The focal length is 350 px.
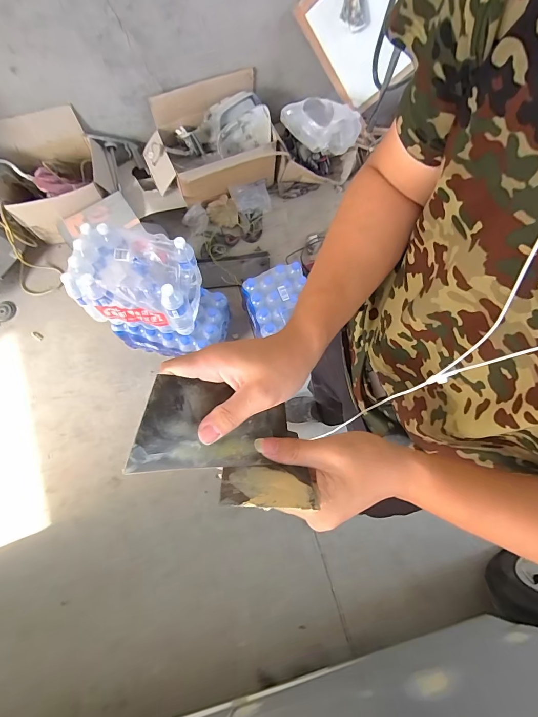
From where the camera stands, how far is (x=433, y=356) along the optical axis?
1.119 ft

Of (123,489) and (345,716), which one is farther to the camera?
(123,489)

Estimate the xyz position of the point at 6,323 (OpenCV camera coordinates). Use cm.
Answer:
(-104.5, -14.0, 138.2)

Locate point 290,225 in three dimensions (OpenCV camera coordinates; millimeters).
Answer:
(94, -585, 1525)

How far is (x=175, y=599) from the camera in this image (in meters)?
1.173

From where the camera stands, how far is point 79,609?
1.148 m

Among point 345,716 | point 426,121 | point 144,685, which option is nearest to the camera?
point 426,121

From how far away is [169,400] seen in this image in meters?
0.280

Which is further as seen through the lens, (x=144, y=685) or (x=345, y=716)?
(x=144, y=685)

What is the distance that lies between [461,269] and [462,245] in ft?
0.067

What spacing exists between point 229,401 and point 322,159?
5.140 feet

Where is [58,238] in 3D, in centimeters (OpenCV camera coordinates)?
(-87.3, -49.8, 143.5)

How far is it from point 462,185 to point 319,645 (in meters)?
1.400

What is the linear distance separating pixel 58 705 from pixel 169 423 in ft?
4.595

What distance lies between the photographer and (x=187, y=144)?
1.352m

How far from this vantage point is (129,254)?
990mm

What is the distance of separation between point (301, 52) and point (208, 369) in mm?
1548

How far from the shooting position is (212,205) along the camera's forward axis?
1.429 m

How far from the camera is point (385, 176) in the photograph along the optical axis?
35.5 centimetres

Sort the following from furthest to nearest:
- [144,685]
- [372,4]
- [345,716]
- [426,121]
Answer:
[372,4]
[144,685]
[345,716]
[426,121]

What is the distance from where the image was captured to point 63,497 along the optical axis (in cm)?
124.9

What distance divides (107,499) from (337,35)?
1857 mm
